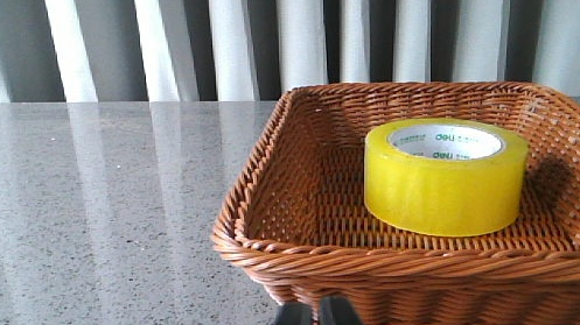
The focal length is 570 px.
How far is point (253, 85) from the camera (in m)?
0.776
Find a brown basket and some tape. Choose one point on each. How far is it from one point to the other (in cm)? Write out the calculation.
Brown basket: pixel (558, 288), depth ≈ 24.2 cm
Tape: pixel (441, 176), depth ≈ 36.5 cm
Gap in the image plane ≈ 5.6 cm
Depth gap = 36.5 − 24.2 = 12.3 cm
Total distance = √(gap in the image plane² + depth gap²) = √(5.6² + 12.3²) = 13.5 cm
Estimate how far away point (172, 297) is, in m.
0.343
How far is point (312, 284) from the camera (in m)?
0.256
